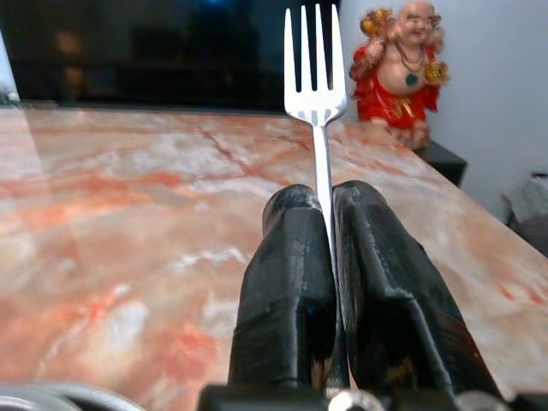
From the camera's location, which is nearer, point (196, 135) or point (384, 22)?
point (196, 135)

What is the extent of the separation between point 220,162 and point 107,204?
183 mm

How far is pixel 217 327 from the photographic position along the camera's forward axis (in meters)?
0.243

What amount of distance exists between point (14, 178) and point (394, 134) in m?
1.060

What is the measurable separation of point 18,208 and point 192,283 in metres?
0.237

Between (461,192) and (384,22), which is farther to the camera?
(384,22)

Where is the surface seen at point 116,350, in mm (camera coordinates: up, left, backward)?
(-94, 101, -221)

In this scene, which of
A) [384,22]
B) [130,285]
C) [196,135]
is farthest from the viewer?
[384,22]

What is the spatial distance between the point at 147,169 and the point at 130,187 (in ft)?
0.209

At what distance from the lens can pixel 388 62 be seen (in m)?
1.111

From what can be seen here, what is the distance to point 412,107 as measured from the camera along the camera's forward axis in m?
1.180

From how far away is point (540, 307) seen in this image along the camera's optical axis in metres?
0.286

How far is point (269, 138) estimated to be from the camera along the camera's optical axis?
645 mm

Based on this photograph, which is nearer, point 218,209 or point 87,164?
point 218,209

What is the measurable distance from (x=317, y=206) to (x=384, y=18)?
48.79 inches

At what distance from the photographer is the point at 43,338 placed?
22.6 centimetres

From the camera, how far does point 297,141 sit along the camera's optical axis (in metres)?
0.641

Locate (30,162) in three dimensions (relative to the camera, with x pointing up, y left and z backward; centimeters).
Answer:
(6.2, 34.5, -48.6)

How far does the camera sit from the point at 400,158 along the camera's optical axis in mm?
596

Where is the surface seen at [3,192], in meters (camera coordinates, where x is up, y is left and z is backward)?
(0.016, 0.317, -0.403)

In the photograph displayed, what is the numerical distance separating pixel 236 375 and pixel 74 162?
1.709 feet

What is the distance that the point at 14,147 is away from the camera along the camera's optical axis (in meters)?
0.534

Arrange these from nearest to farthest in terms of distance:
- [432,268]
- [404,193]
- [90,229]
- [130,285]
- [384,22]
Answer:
[432,268], [130,285], [90,229], [404,193], [384,22]
